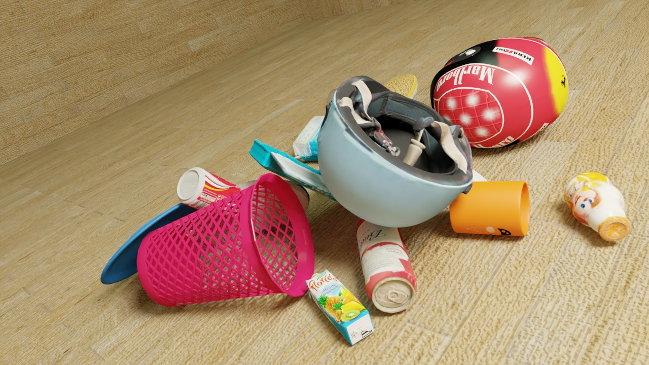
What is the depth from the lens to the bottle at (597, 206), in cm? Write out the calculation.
Opposite edges: (573, 177), (625, 237)
Actual size across the line of sight ≈ 10.6 cm
Apparent size = √((625 - 573)² + (237 - 177)²) = 79 px
Focal length ≈ 470 px
Depth = focal length × actual size / apparent size = 470 × 10.6 / 79 = 63.1 cm
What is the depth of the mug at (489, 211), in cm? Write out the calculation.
Opposite edges: (449, 208), (529, 208)
Actual size across the line of sight ≈ 12.0 cm
Apparent size = 529 - 449 = 80 px
Depth = focal length × actual size / apparent size = 470 × 12.0 / 80 = 70.5 cm
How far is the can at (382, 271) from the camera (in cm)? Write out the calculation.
Opposite edges: (377, 225), (393, 313)
Actual size across the line of sight ≈ 12.7 cm
Apparent size = √((393 - 377)² + (313 - 225)²) = 89 px
Depth = focal length × actual size / apparent size = 470 × 12.7 / 89 = 67.1 cm
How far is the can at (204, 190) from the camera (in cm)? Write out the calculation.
Opposite edges: (184, 172), (230, 195)
Actual size across the line of sight ≈ 8.7 cm
Apparent size = √((230 - 184)² + (195 - 172)²) = 51 px
Depth = focal length × actual size / apparent size = 470 × 8.7 / 51 = 80.2 cm
